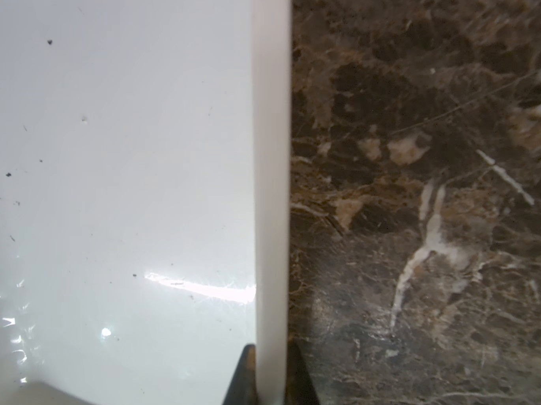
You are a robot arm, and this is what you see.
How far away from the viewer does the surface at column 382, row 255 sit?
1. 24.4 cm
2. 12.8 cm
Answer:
2. 12.8 cm
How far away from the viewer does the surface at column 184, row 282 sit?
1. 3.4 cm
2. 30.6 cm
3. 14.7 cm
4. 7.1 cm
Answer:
3. 14.7 cm
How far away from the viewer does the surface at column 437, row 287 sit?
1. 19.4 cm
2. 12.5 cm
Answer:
2. 12.5 cm
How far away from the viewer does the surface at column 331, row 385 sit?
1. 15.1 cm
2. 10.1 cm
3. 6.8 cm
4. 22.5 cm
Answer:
1. 15.1 cm
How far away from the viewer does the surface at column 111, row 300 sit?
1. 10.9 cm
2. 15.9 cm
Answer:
2. 15.9 cm
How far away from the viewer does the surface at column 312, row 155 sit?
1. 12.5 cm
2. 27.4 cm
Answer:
1. 12.5 cm
